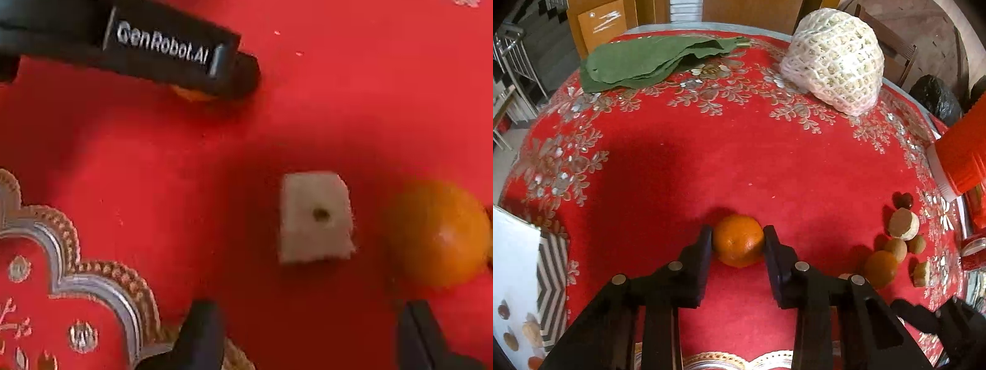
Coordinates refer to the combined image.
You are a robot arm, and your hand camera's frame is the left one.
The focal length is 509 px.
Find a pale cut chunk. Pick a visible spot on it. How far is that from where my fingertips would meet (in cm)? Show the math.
Where the fingertips would meet: pixel (305, 325), depth ≈ 12.9 cm
Pale cut chunk: pixel (315, 217), depth ≈ 15.1 cm
Ahead = object depth - fingertip depth = 15.1 - 12.9 = 2.2 cm
Right of the fingertips ≈ 0.3 cm
Down from the fingertips ≈ -2.7 cm
Total distance = sqrt(ahead^2 + right^2 + down^2) = sqrt(2.2^2 + 0.3^2 + (-2.7)^2) = 3.5 cm
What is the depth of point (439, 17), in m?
0.241
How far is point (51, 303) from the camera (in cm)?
17.0
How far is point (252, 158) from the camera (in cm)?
19.9
